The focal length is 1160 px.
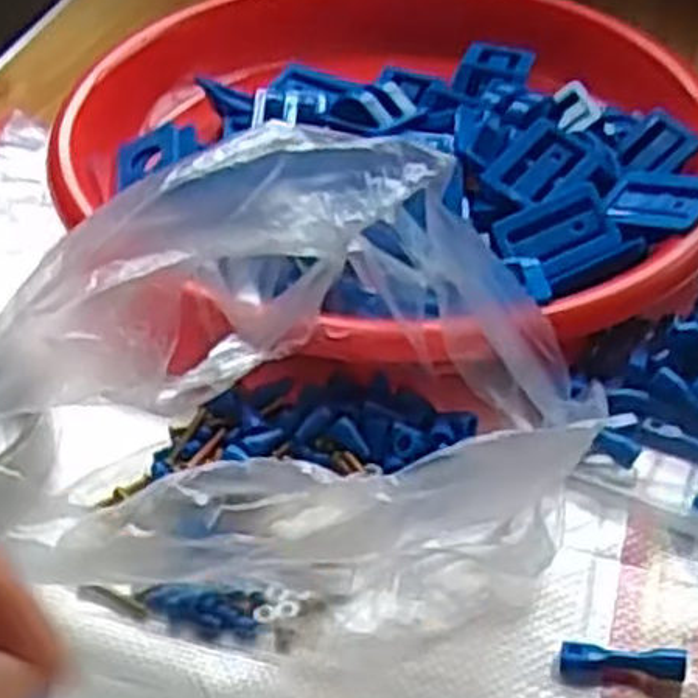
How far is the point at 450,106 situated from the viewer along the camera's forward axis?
55.5cm

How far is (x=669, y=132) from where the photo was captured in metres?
0.543

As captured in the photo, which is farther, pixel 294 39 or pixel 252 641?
pixel 294 39

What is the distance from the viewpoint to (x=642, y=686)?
34.7cm

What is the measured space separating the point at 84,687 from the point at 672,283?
268mm

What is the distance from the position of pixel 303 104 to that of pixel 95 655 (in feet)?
0.990

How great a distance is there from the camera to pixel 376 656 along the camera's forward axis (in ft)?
1.162

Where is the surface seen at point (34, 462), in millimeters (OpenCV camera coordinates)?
(-111, 40, 403)

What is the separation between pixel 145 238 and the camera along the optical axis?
1.187 feet

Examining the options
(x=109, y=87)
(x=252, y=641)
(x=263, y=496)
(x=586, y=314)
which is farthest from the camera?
(x=109, y=87)

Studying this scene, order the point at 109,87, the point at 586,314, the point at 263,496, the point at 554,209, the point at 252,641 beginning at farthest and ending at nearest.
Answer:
the point at 109,87, the point at 554,209, the point at 586,314, the point at 252,641, the point at 263,496

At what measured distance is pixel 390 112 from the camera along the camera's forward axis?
1.758 ft

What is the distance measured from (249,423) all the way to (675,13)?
433 millimetres

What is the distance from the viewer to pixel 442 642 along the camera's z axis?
357 mm

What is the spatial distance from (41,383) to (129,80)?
253 mm

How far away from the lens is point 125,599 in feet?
1.201

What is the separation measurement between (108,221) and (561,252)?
18.8 centimetres

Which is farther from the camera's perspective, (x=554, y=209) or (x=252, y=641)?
(x=554, y=209)

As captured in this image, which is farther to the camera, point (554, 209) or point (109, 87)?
point (109, 87)

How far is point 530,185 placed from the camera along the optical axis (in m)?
0.499

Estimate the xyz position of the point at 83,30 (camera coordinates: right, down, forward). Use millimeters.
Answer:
(-154, -184, 679)

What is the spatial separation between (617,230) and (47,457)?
0.786 ft

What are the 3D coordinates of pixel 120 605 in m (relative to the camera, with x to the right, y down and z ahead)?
(-0.074, 0.083, 0.369)
